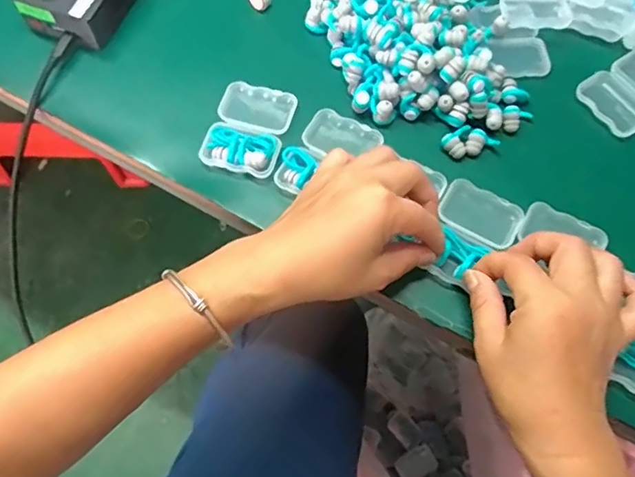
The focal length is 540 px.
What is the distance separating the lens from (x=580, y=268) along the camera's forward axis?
310 mm

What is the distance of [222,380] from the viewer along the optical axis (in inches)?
21.59

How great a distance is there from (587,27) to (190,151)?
0.340 metres

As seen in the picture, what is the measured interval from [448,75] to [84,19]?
0.928 ft

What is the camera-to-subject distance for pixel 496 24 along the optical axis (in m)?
0.434

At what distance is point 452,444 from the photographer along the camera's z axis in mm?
809

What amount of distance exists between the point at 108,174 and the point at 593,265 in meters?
1.091

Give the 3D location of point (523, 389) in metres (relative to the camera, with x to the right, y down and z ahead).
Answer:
(0.108, 0.079, 0.284)

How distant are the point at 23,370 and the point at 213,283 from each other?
0.107m

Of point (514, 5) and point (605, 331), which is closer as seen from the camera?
point (605, 331)

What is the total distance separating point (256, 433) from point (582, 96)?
40.2cm

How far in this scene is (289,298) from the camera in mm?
302

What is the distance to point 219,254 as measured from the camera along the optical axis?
1.029ft

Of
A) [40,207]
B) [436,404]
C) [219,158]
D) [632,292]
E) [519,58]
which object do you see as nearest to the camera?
[632,292]

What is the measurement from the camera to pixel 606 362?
0.981ft

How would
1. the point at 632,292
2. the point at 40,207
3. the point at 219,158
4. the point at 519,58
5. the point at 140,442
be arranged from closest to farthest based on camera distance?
1. the point at 632,292
2. the point at 219,158
3. the point at 519,58
4. the point at 140,442
5. the point at 40,207

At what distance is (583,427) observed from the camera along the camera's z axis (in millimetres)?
279

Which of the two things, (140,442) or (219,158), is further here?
(140,442)

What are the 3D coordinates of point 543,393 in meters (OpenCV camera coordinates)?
(0.117, 0.080, 0.281)

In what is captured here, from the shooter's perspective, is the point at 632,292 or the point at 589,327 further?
the point at 632,292

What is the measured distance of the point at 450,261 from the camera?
372mm

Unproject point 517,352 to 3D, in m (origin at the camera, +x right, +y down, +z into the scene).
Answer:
(0.107, 0.061, 0.290)

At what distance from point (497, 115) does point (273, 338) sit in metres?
0.300
